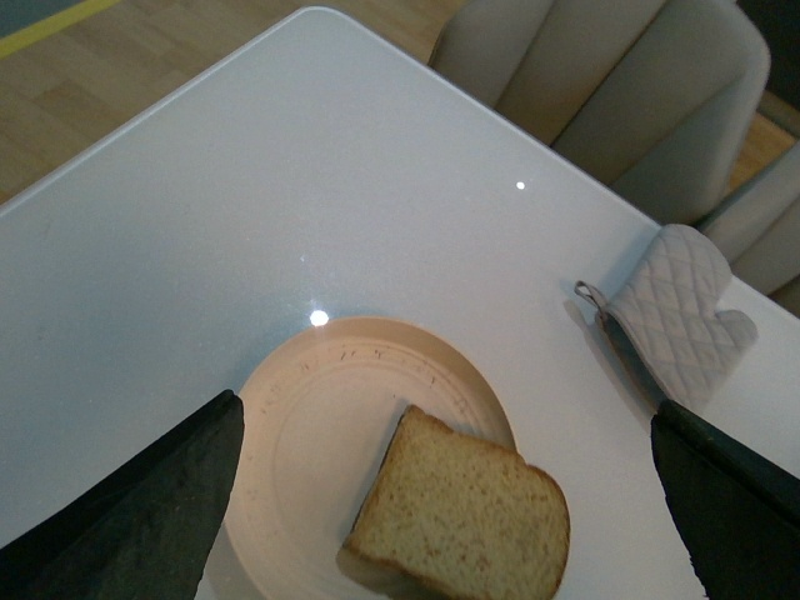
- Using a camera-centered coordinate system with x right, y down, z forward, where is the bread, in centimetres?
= [4.2, 14.0, 33.5]
